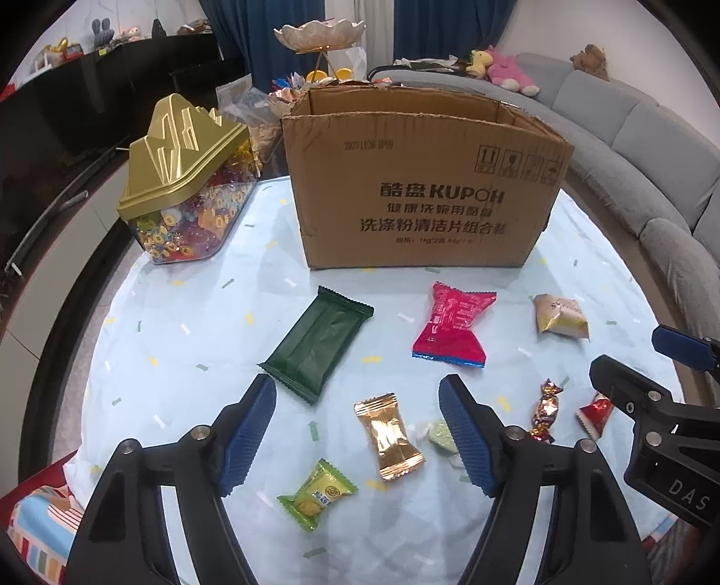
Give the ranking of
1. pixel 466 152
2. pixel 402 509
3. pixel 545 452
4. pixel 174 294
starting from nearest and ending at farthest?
pixel 545 452, pixel 402 509, pixel 466 152, pixel 174 294

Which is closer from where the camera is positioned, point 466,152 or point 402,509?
point 402,509

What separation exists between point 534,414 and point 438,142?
0.21 metres

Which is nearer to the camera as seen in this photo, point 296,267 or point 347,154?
point 347,154

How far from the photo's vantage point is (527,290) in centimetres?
24.5

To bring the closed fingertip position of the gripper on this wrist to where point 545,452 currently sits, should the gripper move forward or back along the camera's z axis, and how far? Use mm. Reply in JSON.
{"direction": "back", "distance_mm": 70}

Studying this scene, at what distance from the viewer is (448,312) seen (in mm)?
201

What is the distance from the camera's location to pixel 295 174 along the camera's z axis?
0.593ft

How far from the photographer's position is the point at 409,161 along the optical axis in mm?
173

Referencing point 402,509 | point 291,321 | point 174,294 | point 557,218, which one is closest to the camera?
point 402,509

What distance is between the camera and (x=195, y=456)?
61 millimetres

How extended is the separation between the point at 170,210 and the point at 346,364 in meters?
0.23

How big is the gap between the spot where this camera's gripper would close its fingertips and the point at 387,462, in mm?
73

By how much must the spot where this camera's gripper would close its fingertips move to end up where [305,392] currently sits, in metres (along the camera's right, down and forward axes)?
(-0.036, 0.027, 0.057)

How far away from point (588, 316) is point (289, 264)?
0.33 metres

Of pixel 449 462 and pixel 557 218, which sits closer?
pixel 449 462

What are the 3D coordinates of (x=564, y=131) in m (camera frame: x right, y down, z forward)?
(0.886, -0.747, 0.749)

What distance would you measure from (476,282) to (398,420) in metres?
0.15

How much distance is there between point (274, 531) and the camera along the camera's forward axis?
0.13m

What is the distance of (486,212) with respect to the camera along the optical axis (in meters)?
0.21

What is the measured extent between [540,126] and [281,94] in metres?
0.46

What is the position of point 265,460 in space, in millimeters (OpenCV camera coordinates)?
(-63, 107, 163)

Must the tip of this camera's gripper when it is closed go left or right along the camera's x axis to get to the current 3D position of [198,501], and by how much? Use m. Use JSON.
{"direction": "left", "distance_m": 0.038}

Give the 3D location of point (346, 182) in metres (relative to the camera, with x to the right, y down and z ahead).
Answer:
(-0.008, -0.090, 0.188)

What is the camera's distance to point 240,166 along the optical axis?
0.33m

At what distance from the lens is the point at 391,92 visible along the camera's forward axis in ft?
0.77

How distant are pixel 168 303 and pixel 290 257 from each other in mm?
145
